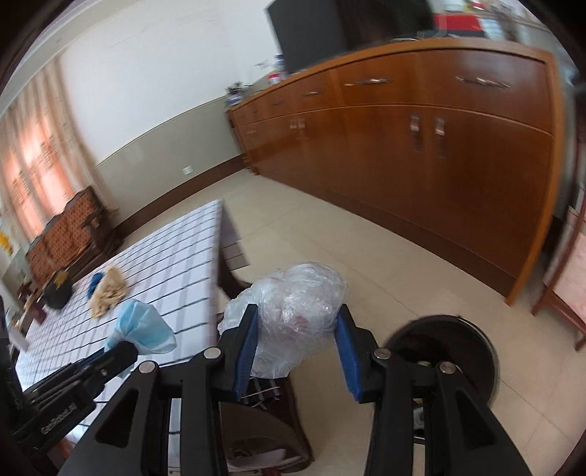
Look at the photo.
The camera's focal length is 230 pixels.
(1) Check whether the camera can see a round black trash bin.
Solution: yes
